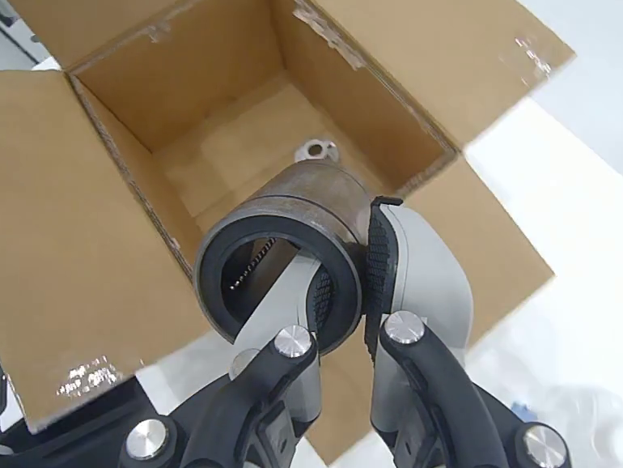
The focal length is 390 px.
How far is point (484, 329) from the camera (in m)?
0.290
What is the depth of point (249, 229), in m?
0.114
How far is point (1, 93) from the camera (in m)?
0.320
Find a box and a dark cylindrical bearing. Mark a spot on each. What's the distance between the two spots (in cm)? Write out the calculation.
Box: at (81, 186), depth ~ 30.3 cm
Dark cylindrical bearing: at (314, 207), depth ~ 11.9 cm
Difference in the image plane ~ 19.9 cm
Depth difference = 30.3 - 11.9 = 18.4 cm
Total distance = sqrt(difference in the image plane**2 + depth difference**2) = sqrt(19.9**2 + 18.4**2) = 27.1 cm
